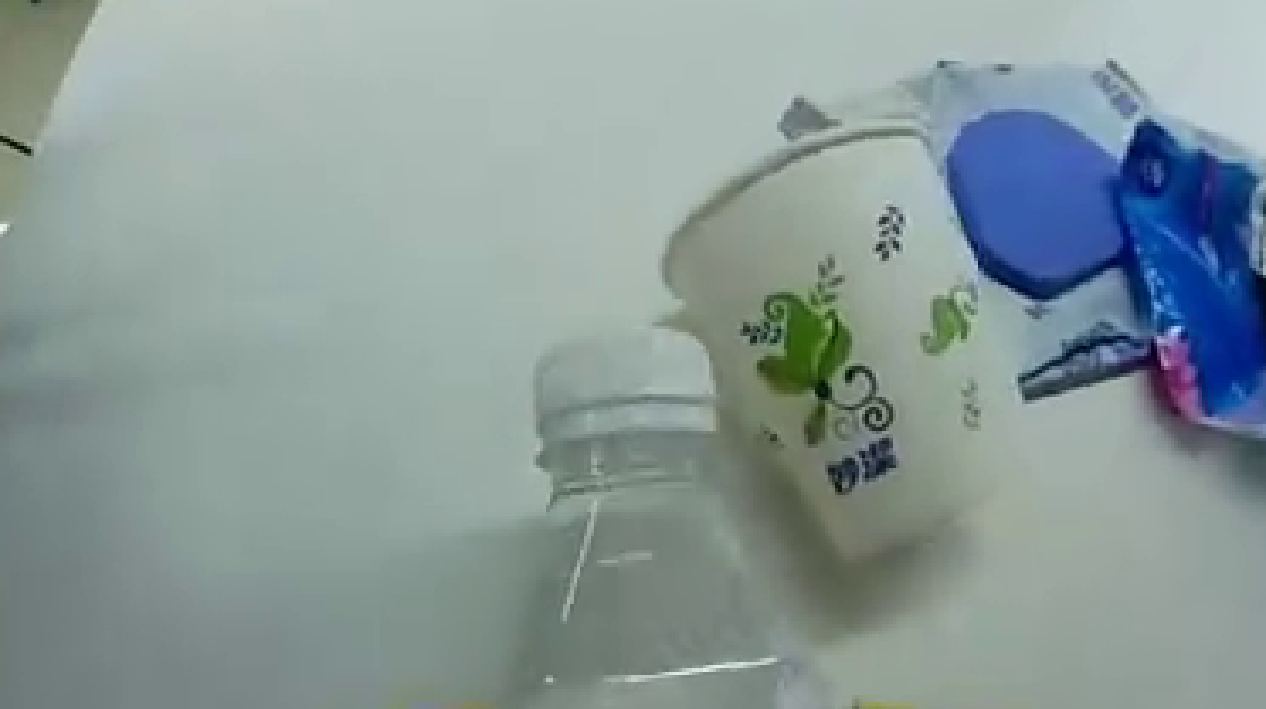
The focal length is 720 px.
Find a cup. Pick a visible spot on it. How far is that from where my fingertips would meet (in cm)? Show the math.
Where the fingertips would meet: at (662, 675), depth ≈ 12.4 cm
Cup: at (823, 269), depth ≈ 14.0 cm
Forward = object depth - fingertip depth = 14.0 - 12.4 = 1.6 cm
Right of the fingertips ≈ 3.2 cm
Down from the fingertips ≈ -7.6 cm
Straight-line distance = √(forward² + right² + down²) = √(1.6² + 3.2² + (-7.6)²) = 8.4 cm
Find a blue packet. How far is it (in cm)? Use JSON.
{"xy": [1189, 191], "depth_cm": 23.4}
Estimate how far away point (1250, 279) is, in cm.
23.2
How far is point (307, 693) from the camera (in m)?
0.14
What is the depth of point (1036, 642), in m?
0.18
